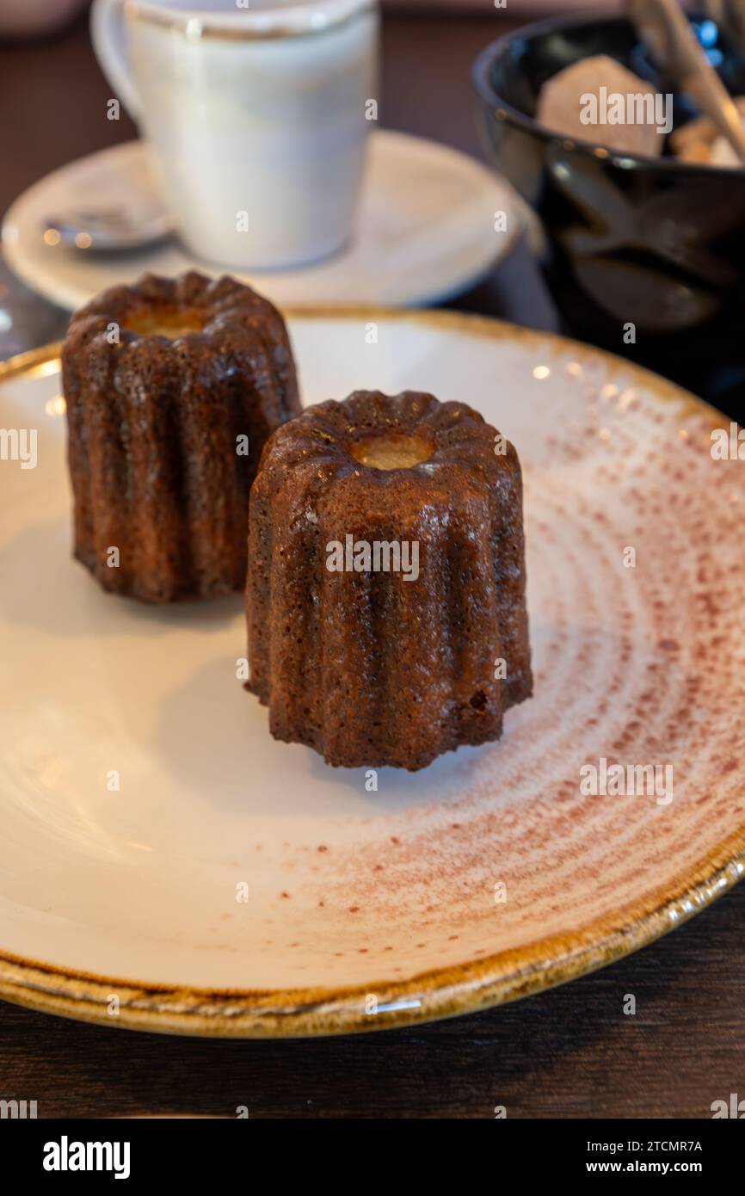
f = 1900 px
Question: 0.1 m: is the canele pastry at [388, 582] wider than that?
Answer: no

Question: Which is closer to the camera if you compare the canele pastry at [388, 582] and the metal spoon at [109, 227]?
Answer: canele pastry

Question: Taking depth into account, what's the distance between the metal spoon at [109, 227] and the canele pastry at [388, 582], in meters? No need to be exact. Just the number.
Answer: 0.24

